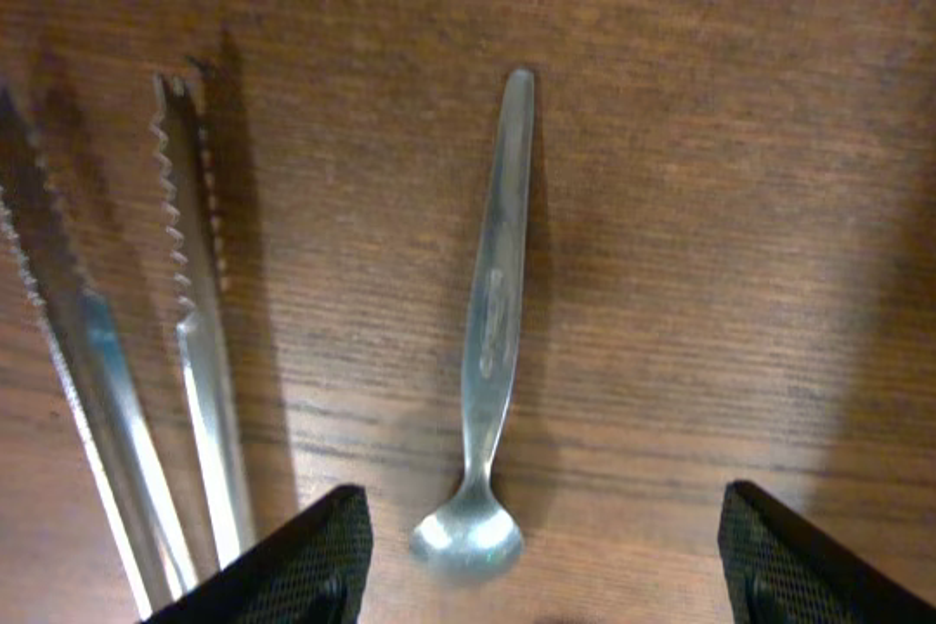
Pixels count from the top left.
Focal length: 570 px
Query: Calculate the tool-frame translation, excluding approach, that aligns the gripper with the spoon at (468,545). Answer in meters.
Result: left: 0.020m, down: 0.047m
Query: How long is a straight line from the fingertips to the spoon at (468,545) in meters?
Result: about 0.062m
